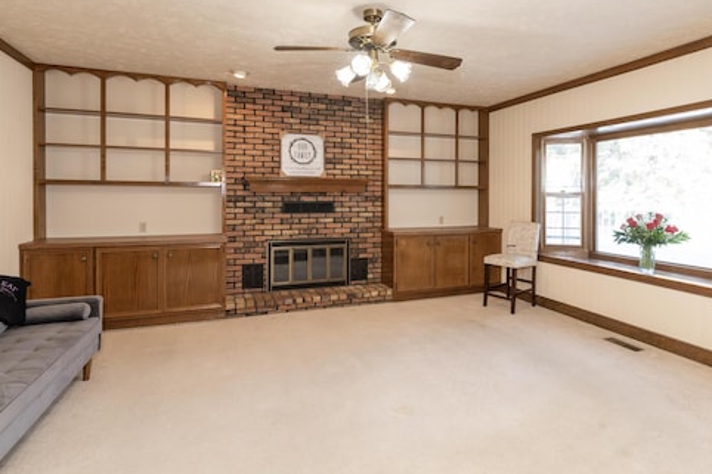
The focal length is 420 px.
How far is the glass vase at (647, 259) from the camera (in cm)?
412.5
